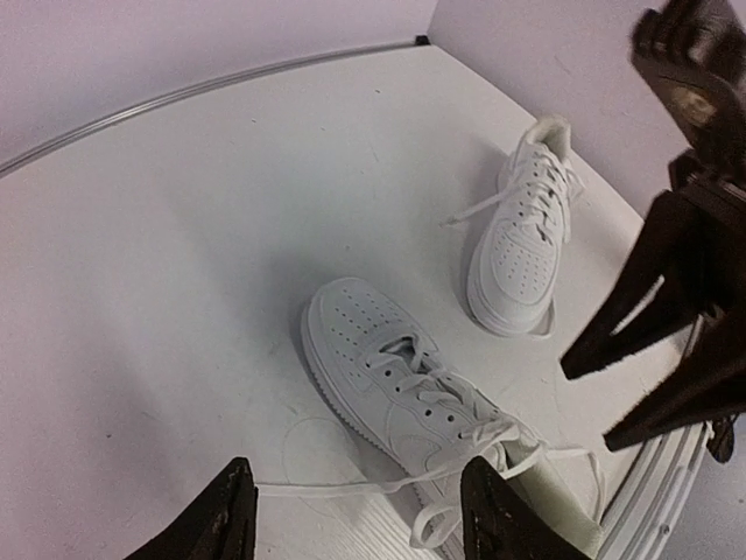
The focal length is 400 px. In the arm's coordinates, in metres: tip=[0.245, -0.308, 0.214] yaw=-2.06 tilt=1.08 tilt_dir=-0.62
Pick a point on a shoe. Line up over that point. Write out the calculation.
Shoe: at (514, 267)
Where the gripper would land: (299, 502)
Error right in the image ≈ 0.178 m
Error up in the image ≈ 0.197 m
Image right, in the arm's axes = (cos(yaw), sin(yaw)) = (cos(-2.06), sin(-2.06)) = (-0.470, -0.883)
Image up, in the arm's axes = (-sin(yaw), cos(yaw)) = (0.883, -0.470)
Move = error right · image right + error up · image up = 0.178 · (-0.470, -0.883) + 0.197 · (0.883, -0.470) = (0.090, -0.250) m
New position = tip + move = (0.245, -0.308) + (0.090, -0.250) = (0.335, -0.558) m
Length of the move = √(0.090² + (-0.250)²) = 0.266 m
Lined up to begin with (within 0.02 m)? 0.266 ≥ 0.02, so no
